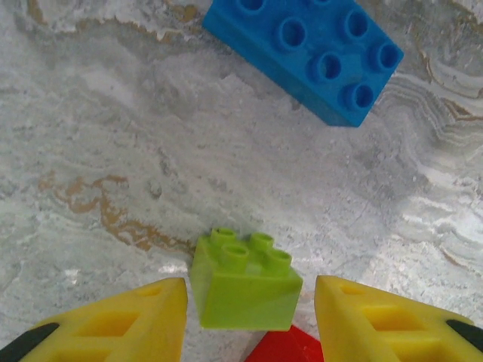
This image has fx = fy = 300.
How far above or below the gripper's pointing line is the blue lego at (322, 49) in the wrist camera image in millimeters? No need to be exact. Return JSON. Positive means down.
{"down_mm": -69}
Aligning with the lime green brick at (245, 283). Lateral correction? Vertical correction in millimeters? No need to be exact. Return JSON. Positive means right and down.
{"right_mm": -1, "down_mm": -3}
Advance the TCP 54 millimetres along its approach direction: would it remain short of the blue lego at (322, 49)? Return JSON.
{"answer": false}
